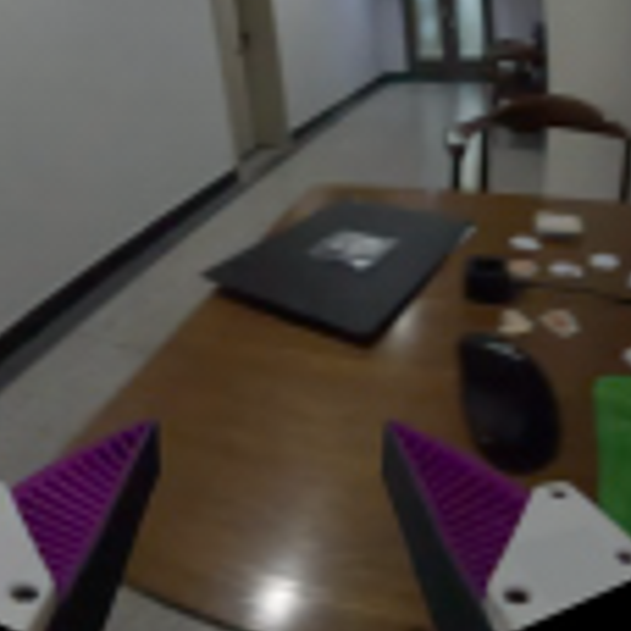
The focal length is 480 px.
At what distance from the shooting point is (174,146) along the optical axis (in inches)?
94.72

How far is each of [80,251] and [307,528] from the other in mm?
1955

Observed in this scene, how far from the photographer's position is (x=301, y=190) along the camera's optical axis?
9.560ft

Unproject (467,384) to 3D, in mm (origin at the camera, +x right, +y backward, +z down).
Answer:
(116, -356, 55)

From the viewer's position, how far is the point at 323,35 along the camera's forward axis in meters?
4.108

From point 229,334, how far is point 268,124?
350.5cm

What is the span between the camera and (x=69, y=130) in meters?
1.701

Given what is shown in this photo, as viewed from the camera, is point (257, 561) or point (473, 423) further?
point (473, 423)

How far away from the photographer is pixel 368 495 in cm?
31.6

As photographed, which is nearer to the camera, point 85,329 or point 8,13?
point 8,13

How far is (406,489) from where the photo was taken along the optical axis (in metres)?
0.124

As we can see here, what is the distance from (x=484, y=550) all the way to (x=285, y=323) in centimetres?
41.5

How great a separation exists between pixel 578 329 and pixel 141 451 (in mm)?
442

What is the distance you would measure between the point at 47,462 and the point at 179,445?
1137 millimetres

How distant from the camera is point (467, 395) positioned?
0.354 metres

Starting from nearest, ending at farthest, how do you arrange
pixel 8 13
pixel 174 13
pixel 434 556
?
pixel 434 556 < pixel 8 13 < pixel 174 13

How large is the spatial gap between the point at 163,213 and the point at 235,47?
5.309 ft

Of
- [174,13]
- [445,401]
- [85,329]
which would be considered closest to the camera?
[445,401]

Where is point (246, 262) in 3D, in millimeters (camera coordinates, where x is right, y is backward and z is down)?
(-83, -581, -63)

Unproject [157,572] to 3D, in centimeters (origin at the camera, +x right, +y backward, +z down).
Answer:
(-9.4, -26.6, 16.8)

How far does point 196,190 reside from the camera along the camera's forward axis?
267.2cm

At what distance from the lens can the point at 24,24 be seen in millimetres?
1321

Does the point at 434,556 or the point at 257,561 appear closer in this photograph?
the point at 434,556
